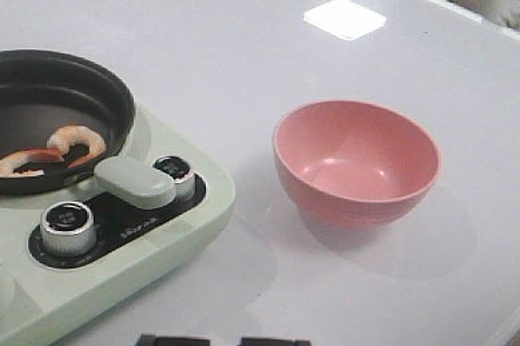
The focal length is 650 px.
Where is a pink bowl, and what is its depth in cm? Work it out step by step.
Location: (356, 164)
Opposite edges: (276, 163), (440, 163)
Size in the image = 440 − 276 = 164 px
Real size ≈ 13.3 cm
Distance from the camera = focal length × real size ÷ size in the image = 650 × 13.3 ÷ 164 = 52.7 cm
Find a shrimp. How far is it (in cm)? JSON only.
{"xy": [66, 138], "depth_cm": 49.4}
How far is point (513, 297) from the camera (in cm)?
50.6
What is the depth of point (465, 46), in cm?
79.0
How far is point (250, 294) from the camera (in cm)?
48.6
